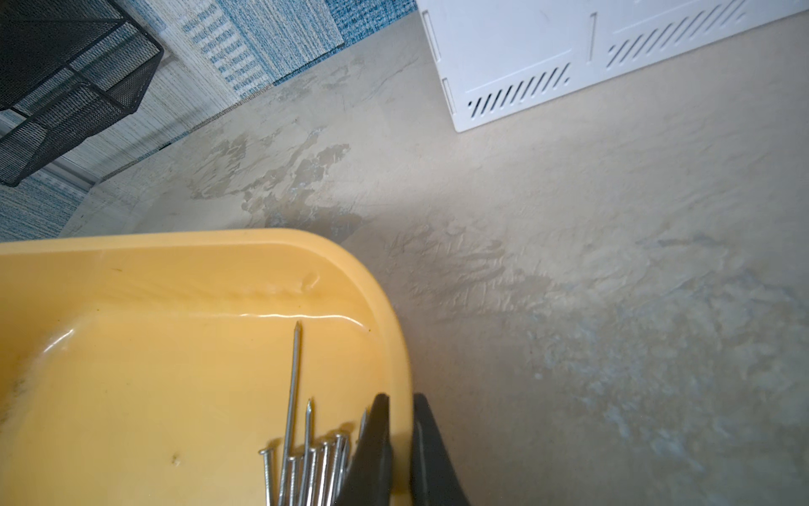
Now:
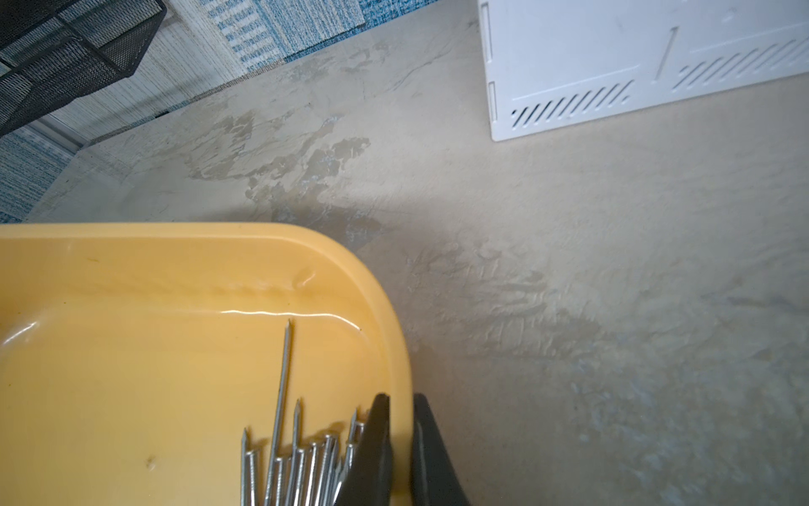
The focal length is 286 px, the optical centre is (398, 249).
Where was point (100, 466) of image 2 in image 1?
[119, 451]
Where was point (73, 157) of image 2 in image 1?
[86, 194]
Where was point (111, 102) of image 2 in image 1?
[119, 140]
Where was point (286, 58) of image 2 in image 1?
[274, 83]
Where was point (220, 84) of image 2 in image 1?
[216, 112]
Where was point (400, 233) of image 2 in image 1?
[377, 223]
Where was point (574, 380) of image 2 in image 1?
[529, 329]
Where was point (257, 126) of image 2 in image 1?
[250, 145]
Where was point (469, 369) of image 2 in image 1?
[440, 332]
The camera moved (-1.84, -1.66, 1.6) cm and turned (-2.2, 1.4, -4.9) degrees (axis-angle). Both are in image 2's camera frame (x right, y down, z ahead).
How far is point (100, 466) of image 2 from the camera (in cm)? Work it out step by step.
In image 1: (119, 451)
Lens distortion: small, but non-square pixels can throw off triangulation
Depth ≈ 14.3 cm
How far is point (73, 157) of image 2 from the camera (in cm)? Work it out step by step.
In image 1: (86, 194)
Lens distortion: small
Without the rotation = (86, 194) rotated by (2.2, -1.4, 4.9) degrees = (74, 153)
Disparity in y = 153 - 157 = -4 px, too small to triangulate
Depth ≈ 51.6 cm
